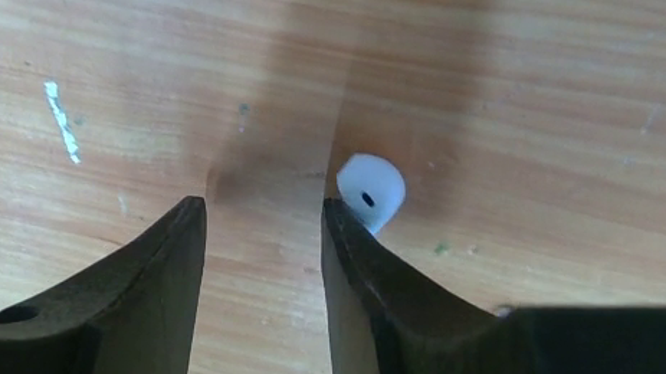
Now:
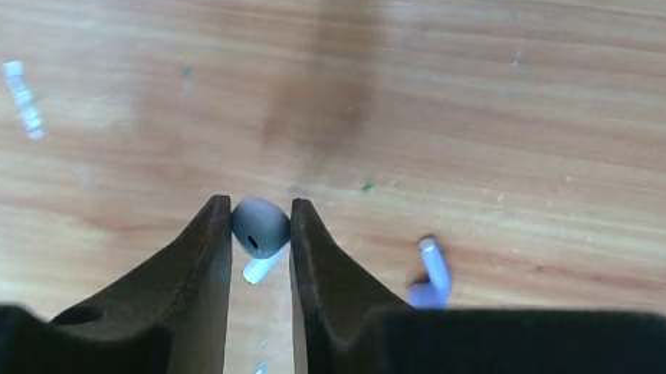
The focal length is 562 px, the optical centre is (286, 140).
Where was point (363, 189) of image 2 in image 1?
[435, 250]
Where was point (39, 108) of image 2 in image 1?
[79, 133]
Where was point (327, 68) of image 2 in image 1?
[408, 117]
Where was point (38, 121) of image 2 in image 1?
[77, 146]
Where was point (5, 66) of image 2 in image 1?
[44, 86]
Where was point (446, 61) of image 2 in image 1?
[556, 121]
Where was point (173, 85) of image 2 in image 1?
[227, 122]
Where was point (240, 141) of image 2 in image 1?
[299, 187]
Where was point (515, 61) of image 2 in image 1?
[644, 128]
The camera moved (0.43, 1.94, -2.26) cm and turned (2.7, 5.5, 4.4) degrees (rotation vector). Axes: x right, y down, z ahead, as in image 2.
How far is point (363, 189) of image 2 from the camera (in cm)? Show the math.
Same point in image 1: (435, 250)
Lens distortion: small
With the camera's turn undone = (435, 250) rotated by (-2.7, -5.5, -4.4) degrees = (389, 265)
Shift in y = 265 − 189 = 76 px
Pixels from centre = 265 − 140 = 125 px
Depth = (focal length × move down − pixels from centre × move ahead) / shift = (562 × 1.94 − 125 × (-2.26)) / 76 = (1090.28 − (-282.5)) / 76 = 1372.78 / 76 = 18.1 cm
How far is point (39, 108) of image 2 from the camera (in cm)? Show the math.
Same point in image 1: (79, 133)
Lens distortion: small
With the camera's turn undone = (79, 133) rotated by (-2.7, -5.5, -4.4) degrees = (16, 178)
Shift in y = 178 − 108 = 70 px
Pixels from centre = 178 − 140 = 38 px
Depth = (focal length × move down − pixels from centre × move ahead) / shift = (562 × 1.94 − 38 × (-2.26)) / 70 = (1090.28 − (-85.88)) / 70 = 1176.16 / 70 = 16.8 cm
